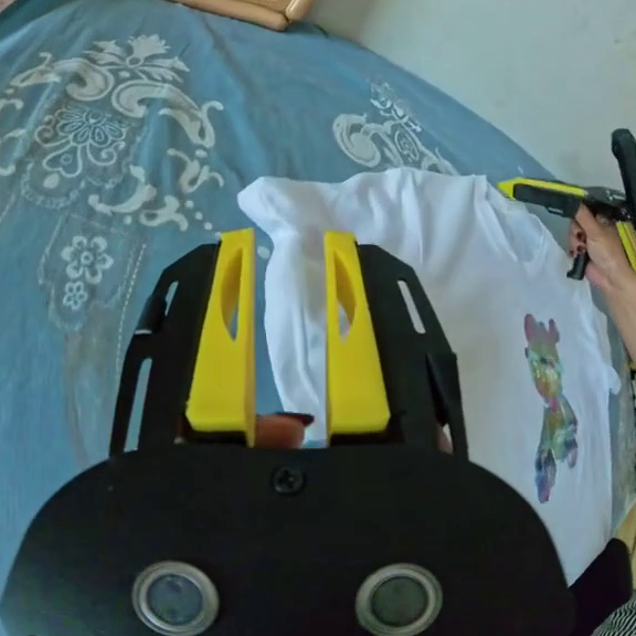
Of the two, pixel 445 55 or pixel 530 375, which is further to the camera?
pixel 445 55

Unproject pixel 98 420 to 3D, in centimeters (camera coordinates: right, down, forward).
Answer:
(-19.0, 10.2, 23.3)

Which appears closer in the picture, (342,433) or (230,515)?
(230,515)

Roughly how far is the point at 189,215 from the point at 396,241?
29.0 cm

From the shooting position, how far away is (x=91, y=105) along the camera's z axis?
281 mm

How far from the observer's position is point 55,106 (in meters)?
0.253

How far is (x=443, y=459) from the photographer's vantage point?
2.35 inches

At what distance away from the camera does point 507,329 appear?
51.4 cm

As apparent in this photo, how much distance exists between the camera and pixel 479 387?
17.33 inches

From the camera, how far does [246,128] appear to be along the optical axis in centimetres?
38.6

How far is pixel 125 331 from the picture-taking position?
0.261 metres

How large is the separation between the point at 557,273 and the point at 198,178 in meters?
0.880

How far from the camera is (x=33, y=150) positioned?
0.771ft

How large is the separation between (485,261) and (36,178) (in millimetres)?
708

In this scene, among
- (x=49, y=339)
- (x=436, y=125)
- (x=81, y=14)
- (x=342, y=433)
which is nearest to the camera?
(x=342, y=433)

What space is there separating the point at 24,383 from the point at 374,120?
687mm

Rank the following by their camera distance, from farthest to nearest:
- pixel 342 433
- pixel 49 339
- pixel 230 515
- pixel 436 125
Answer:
pixel 436 125 → pixel 49 339 → pixel 342 433 → pixel 230 515

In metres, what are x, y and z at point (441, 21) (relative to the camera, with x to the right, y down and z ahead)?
(0.386, -0.801, 0.575)

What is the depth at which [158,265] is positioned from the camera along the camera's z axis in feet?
0.951

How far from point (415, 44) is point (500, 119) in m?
0.435

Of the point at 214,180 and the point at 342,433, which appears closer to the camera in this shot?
the point at 342,433

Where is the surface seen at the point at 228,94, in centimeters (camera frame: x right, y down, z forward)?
(-13.9, -34.4, 38.6)

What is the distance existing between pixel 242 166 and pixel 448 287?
358 millimetres
